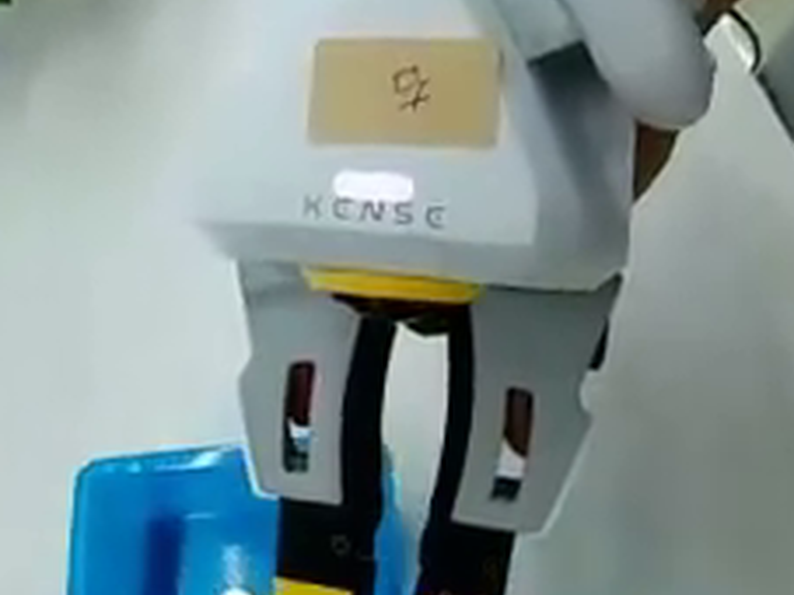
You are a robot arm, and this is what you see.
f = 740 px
[request] distance the tan sticker near 393,92 and the blue container near 169,530
[m]
[reply] 0.254 m
[request] what depth is the blue container near 169,530 at
[m]
[reply] 0.297 m
[request] Let me know the length of the tan sticker near 393,92. [m]
[reply] 0.025 m
[request] How far away from the viewer does the tan sticker near 393,92 sit? [m]
[reply] 0.096 m
